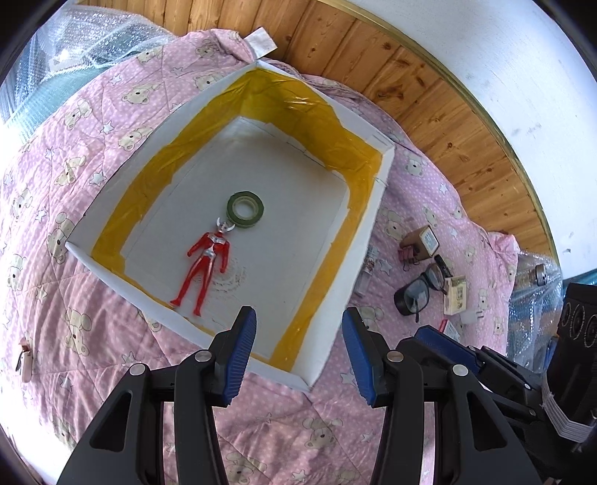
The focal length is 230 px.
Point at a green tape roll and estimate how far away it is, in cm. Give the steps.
Location: (241, 197)
Opposite edges: (229, 198), (259, 220)
Size in the image = sqrt((259 - 229)^2 + (220 - 198)^2) = 37 px
Actual size: about 4.8 cm
Distance = focal length * actual size / size in the image = 230 * 4.8 / 37 = 29.8 cm
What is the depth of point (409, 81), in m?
0.30
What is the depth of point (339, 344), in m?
0.29
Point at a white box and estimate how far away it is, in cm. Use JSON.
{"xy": [295, 265], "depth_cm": 29.6}
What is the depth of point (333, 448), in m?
0.24
